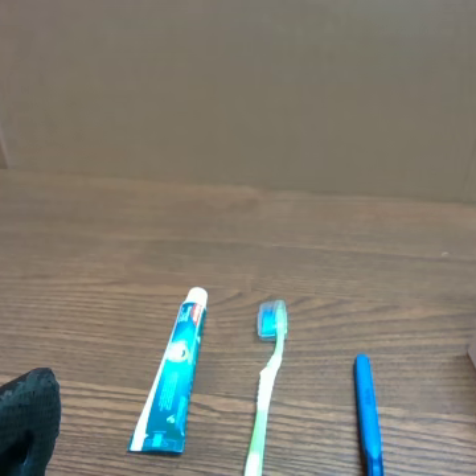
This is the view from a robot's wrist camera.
sideways move to the teal toothpaste tube (cm; use signs: + is left): 7.0
the toothbrush at 274,310 approach depth from fingertips (cm): 24.3
the teal toothpaste tube forward distance from tips along the gripper's pointing direction (cm): 11.9
